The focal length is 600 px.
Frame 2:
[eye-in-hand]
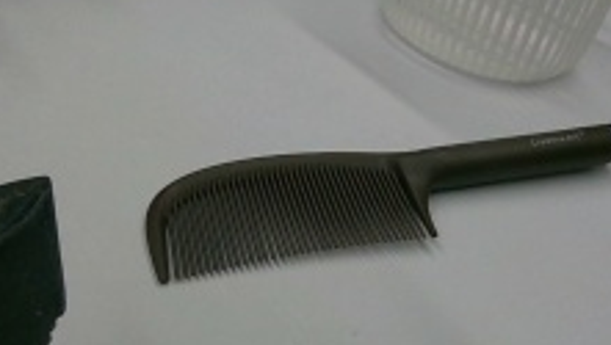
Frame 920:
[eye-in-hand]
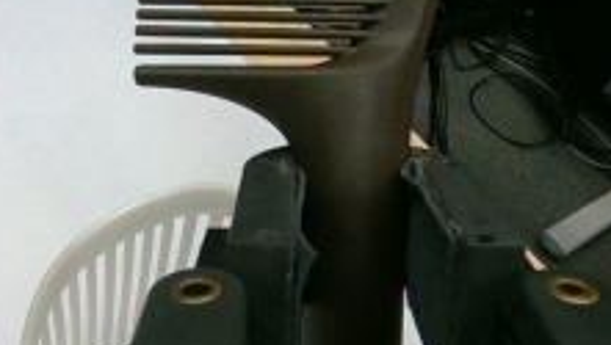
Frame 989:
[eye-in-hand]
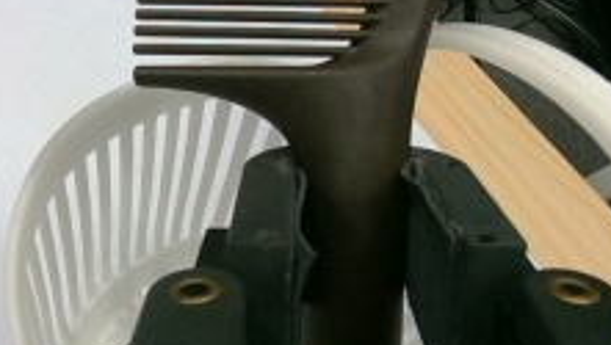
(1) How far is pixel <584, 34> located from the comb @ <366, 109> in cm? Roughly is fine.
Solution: 175 cm
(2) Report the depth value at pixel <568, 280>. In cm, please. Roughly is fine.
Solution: 7 cm
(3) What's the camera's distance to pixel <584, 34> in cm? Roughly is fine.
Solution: 162 cm
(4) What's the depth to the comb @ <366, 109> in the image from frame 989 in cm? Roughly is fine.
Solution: 9 cm
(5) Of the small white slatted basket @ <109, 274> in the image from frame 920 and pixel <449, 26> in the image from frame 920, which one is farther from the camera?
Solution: pixel <449, 26> in the image from frame 920
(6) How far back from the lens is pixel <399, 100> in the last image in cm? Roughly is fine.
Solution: 9 cm
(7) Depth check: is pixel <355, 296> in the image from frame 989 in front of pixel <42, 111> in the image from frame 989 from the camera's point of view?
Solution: yes
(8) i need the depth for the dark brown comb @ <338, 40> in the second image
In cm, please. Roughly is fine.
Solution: 9 cm
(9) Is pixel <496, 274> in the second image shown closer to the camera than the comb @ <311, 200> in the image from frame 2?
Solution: yes
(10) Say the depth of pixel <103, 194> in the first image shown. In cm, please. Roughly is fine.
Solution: 23 cm
